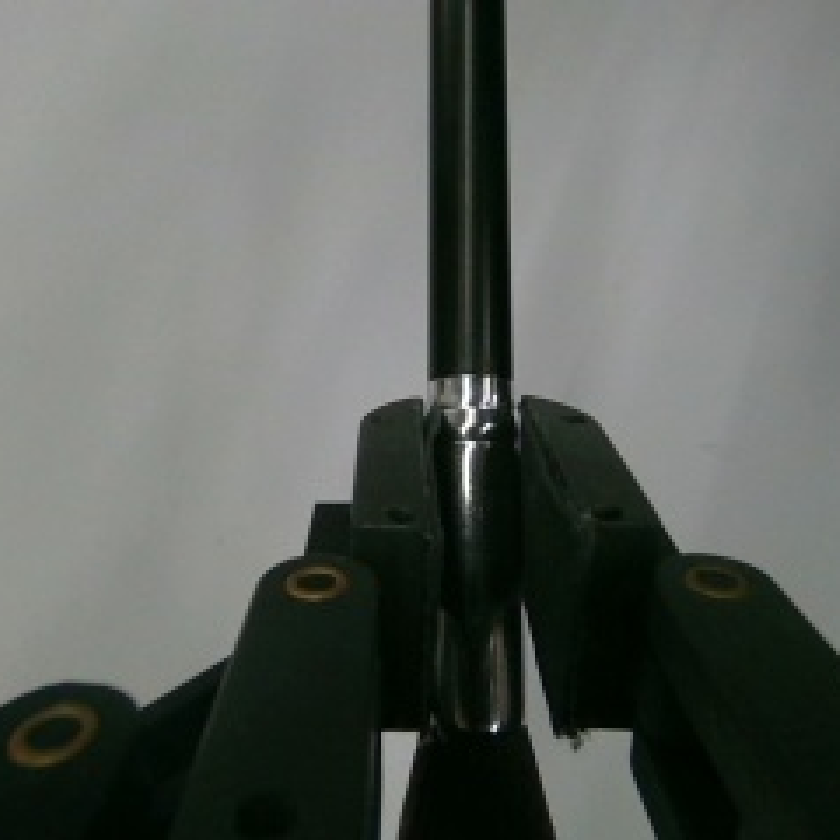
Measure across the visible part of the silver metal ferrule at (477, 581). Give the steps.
True span: about 4.0 cm
Opposite edges: (472, 375), (481, 729)
Apparent span = sqrt((481 - 472)^2 + (729 - 375)^2) = 354 px
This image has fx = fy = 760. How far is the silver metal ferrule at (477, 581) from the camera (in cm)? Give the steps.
Distance = focal length * true span / apparent span = 760 * 4.0 / 354 = 8.6 cm
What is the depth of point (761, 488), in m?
0.200
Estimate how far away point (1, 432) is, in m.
0.214
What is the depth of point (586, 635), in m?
0.072
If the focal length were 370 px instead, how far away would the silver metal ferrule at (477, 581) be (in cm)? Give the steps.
Distance = focal length * true span / apparent span = 370 * 4.0 / 354 = 4.2 cm
